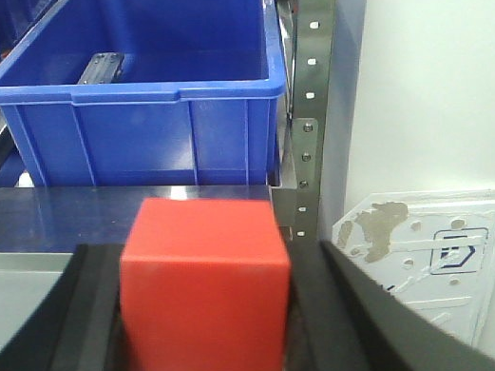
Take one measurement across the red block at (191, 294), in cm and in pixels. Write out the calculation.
Real size ≈ 3.1 cm
Opposite edges: (121, 294), (288, 294)
Size in the image = 288 − 121 = 167 px
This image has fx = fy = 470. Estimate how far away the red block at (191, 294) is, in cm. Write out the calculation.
Distance = focal length × real size / size in the image = 470 × 3.1 / 167 = 8.7 cm
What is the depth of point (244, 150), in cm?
55.9
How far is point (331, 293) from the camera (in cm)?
8.8
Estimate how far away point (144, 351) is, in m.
0.091
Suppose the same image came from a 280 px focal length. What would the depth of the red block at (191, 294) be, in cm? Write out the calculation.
Distance = focal length × real size / size in the image = 280 × 3.1 / 167 = 5.2 cm
